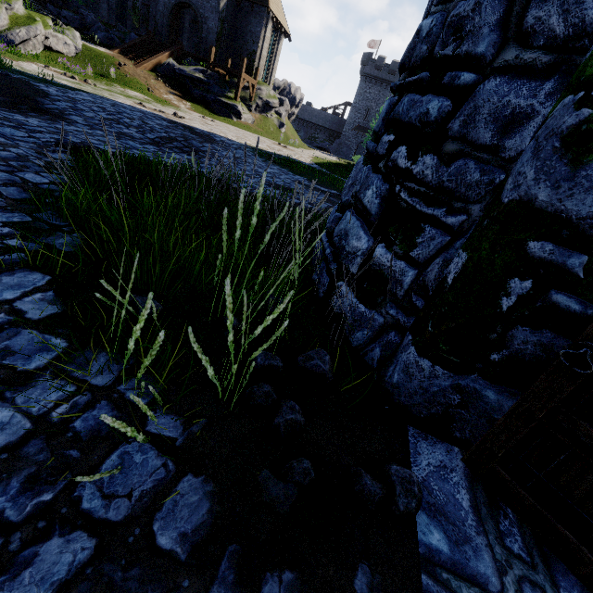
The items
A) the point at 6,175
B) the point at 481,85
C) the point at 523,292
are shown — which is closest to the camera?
the point at 523,292

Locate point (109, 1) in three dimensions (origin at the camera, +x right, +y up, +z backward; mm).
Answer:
(-19353, 30590, -30734)

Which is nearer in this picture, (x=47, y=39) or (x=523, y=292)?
(x=523, y=292)

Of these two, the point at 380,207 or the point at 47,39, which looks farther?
the point at 47,39

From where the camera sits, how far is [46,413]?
4.88ft

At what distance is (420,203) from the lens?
2.48 metres

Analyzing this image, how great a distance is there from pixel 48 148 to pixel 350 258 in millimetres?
5523

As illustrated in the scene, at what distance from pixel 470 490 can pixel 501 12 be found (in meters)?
3.32

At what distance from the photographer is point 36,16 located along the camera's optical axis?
18.4m

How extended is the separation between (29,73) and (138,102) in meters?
4.79

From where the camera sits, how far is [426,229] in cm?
241

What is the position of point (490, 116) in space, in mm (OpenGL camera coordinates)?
(1398, 1298, -2135)

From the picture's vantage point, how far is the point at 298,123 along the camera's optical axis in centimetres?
6272

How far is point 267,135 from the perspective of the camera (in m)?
27.7

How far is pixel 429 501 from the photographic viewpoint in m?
1.73

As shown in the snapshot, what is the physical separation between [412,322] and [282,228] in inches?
109

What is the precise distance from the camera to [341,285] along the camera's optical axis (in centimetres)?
306

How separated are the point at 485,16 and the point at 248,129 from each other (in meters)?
27.7

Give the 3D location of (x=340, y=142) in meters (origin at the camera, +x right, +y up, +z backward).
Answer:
(8.73, 30.60, -58.81)

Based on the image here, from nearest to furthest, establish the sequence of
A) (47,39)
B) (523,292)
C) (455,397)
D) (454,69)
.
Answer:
(523,292), (455,397), (454,69), (47,39)

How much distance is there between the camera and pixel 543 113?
6.31 feet

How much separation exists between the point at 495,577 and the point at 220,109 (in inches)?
1205

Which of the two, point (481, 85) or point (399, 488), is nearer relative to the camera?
point (399, 488)
